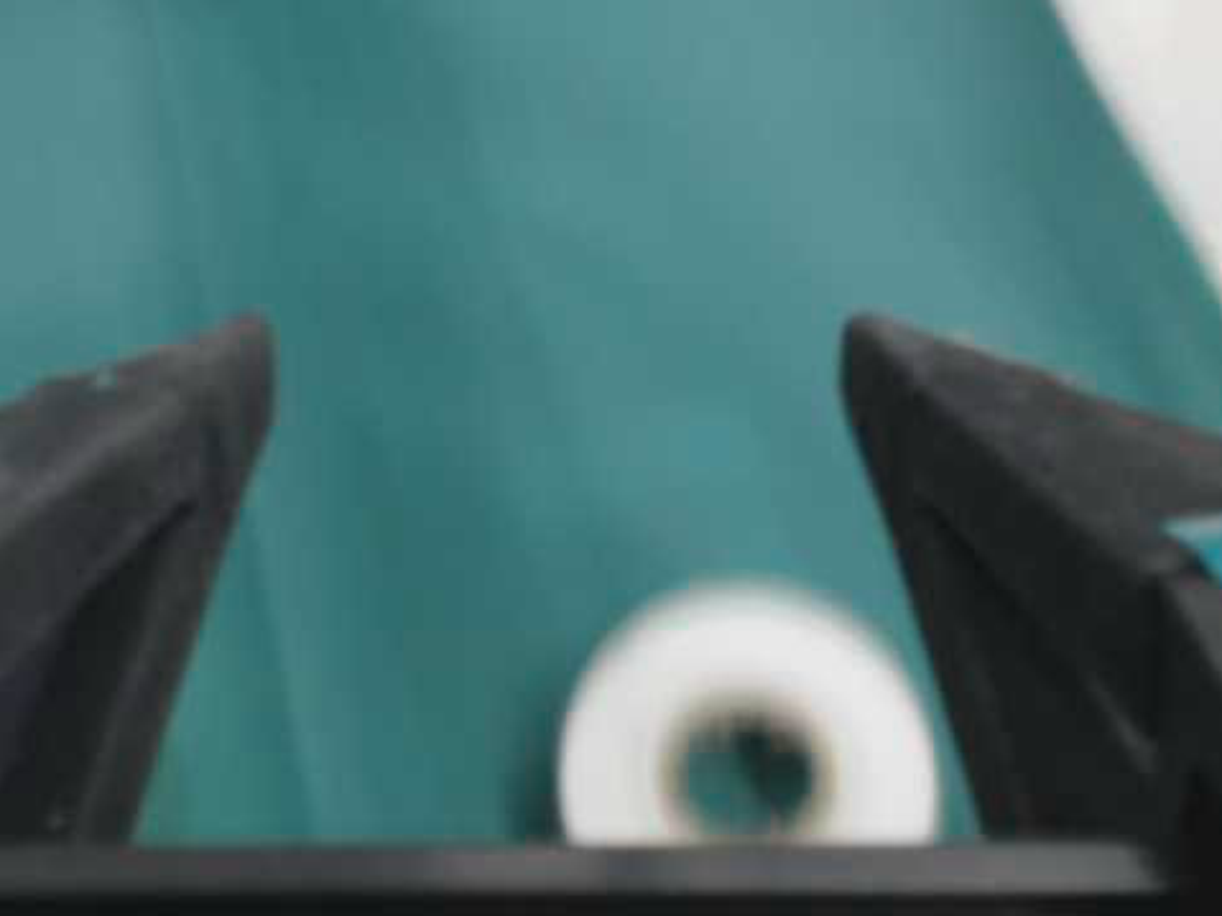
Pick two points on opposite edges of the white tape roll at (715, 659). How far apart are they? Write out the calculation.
True size ≈ 7.5 cm
Edge pixels: (566, 715), (921, 712)
Size in the image = √((921 - 566)² + (715 - 712)²) = 355 px
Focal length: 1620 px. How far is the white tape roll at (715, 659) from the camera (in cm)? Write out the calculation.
Depth = focal length × true size / size in the image = 1620 × 7.5 / 355 = 34.2 cm
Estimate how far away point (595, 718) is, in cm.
34.2
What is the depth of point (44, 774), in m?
0.12
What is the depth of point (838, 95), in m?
0.42
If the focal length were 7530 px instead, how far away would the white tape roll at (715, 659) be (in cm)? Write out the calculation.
Depth = focal length × true size / size in the image = 7530 × 7.5 / 355 = 159.1 cm
